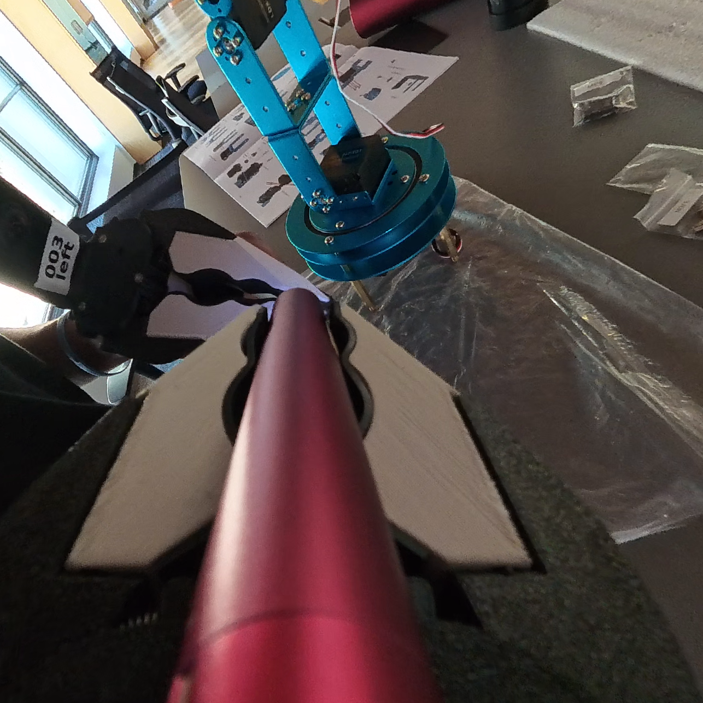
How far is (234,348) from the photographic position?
4.20 inches

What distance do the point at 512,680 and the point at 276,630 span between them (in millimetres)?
27

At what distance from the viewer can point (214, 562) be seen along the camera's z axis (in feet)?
0.17

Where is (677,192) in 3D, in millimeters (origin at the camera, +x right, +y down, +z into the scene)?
(192, -96, 290)

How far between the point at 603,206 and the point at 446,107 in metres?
0.23

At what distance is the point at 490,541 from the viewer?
6.9 cm

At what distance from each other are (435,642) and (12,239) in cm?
24.2

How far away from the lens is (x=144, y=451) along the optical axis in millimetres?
77

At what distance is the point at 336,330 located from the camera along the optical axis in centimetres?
12.5

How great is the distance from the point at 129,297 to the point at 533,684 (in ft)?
0.81

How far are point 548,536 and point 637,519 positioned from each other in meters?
0.17

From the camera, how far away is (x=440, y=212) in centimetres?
29.7

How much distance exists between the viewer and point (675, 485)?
0.696ft

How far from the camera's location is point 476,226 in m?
0.35

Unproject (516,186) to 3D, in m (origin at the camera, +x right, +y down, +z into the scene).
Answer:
(0.124, -0.128, 0.359)

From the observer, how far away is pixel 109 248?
246 millimetres

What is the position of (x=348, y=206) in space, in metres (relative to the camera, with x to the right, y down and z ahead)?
(-0.005, -0.100, 0.303)
